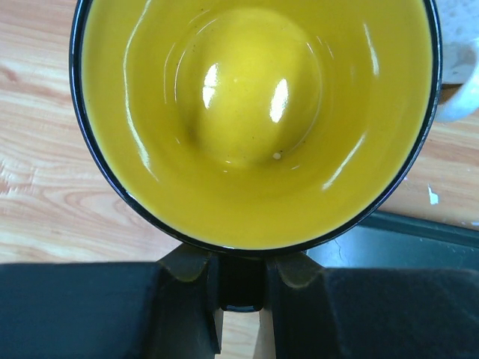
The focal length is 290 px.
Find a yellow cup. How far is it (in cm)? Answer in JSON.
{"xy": [253, 123], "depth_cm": 13.6}
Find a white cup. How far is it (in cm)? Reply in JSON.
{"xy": [458, 14], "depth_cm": 15.7}
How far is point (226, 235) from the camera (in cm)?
9.2
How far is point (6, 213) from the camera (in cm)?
24.4
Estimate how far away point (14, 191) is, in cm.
24.4
